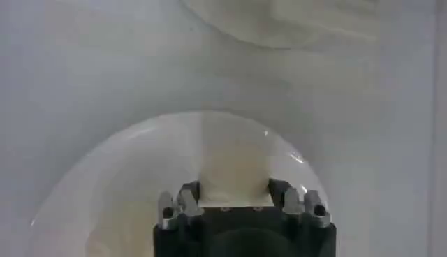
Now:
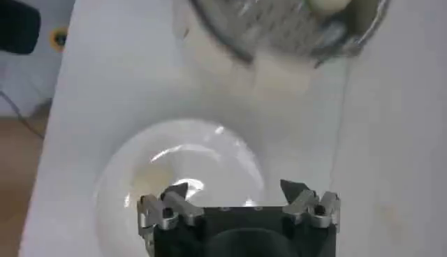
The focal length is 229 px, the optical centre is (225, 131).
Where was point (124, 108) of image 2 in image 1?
[71, 103]
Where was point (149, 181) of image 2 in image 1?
[129, 232]
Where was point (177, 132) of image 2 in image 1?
[169, 137]
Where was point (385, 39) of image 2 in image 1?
out of view
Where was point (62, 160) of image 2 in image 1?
out of view
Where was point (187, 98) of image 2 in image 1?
[184, 76]
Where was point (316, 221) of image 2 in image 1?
on the gripper
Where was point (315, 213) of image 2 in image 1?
on the gripper
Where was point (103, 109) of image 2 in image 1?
[29, 109]
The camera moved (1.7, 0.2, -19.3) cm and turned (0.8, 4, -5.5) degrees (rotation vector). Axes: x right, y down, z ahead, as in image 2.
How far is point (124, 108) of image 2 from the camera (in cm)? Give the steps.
In image 1: (71, 103)
Lens distortion: small
With the camera's turn undone = (71, 103) rotated by (-0.8, -4, 5.5) degrees = (50, 89)
Disparity in x = 50 - 124 = -74 px
Pixels from centre = 50 - 225 = -175 px
Depth = (focal length × move right - pixels from centre × move ahead) / disparity = (229 × 1.7 - (-175) × (-19.3)) / (-74) = (389.3 - 3377.5) / (-74) = -2988.2 / (-74) = 40.4 cm
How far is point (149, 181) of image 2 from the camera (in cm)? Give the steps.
In image 1: (129, 232)
Lens distortion: small
With the camera's turn undone = (129, 232) rotated by (-0.8, -4, 5.5) degrees = (99, 229)
Disparity in x = 99 - 149 = -50 px
Pixels from centre = 99 - 225 = -126 px
Depth = (focal length × move right - pixels from centre × move ahead) / disparity = (229 × 1.7 - (-126) × (-19.3)) / (-50) = (389.3 - 2431.8) / (-50) = -2042.5 / (-50) = 40.9 cm
